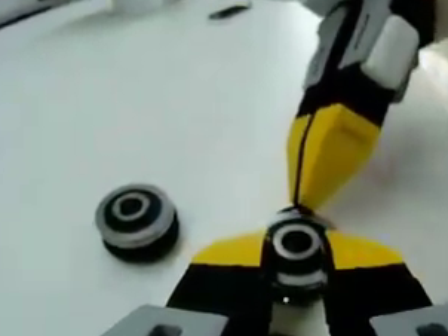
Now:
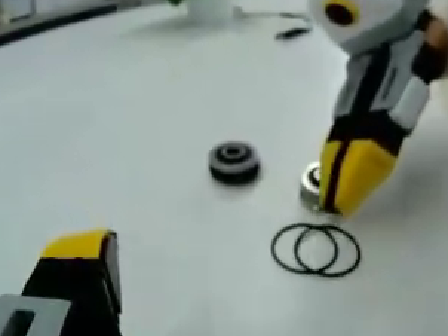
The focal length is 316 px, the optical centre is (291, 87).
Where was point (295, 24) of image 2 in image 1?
[234, 2]
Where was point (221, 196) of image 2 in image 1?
[122, 287]
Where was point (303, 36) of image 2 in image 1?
[242, 13]
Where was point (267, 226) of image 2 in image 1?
out of view
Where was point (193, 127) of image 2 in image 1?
[90, 155]
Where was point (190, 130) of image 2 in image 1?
[85, 160]
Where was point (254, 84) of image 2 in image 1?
[178, 79]
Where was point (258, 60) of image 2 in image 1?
[187, 46]
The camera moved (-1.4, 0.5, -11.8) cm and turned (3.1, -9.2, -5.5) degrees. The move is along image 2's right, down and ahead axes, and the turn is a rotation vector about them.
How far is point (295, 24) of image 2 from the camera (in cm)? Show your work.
In image 1: (234, 2)
Lens distortion: small
Corrected for the turn = (234, 2) rotated by (-3.1, 9.2, 5.5) degrees = (293, 19)
Parallax in y = 19 − 24 = -5 px, too small to triangulate
Estimated depth ≈ 90.0 cm
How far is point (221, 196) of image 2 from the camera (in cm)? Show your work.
In image 1: (122, 287)
Lens distortion: too large to triangulate
Estimated depth ≈ 23.2 cm
